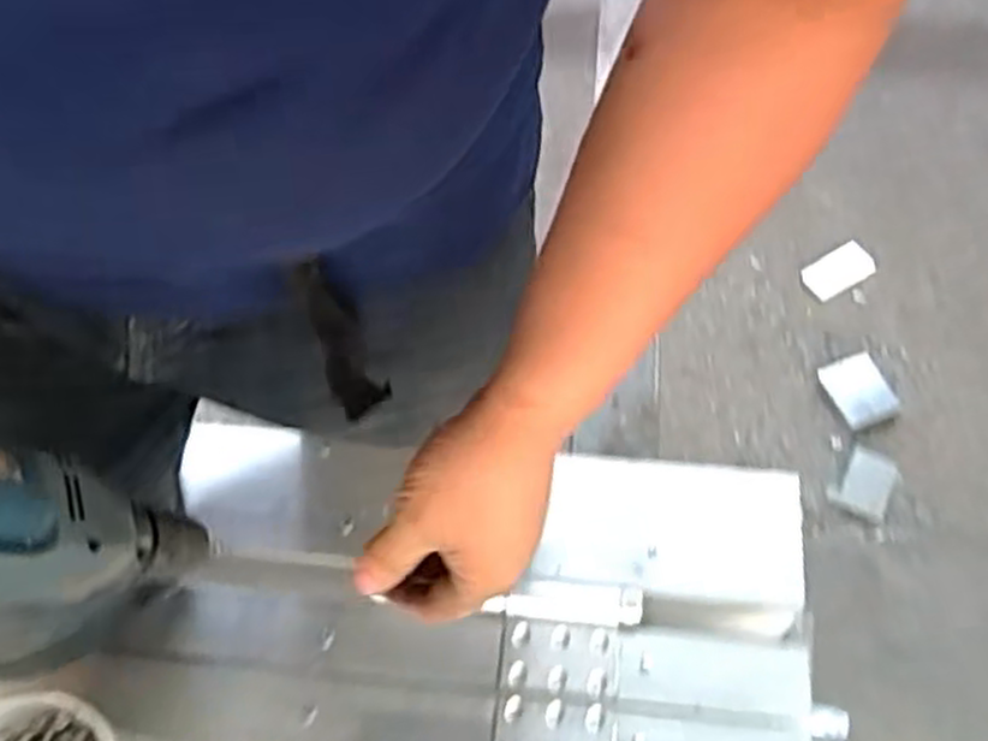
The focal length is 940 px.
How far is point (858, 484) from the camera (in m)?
1.241
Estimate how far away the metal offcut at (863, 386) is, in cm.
131.5
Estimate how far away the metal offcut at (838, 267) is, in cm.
140.8
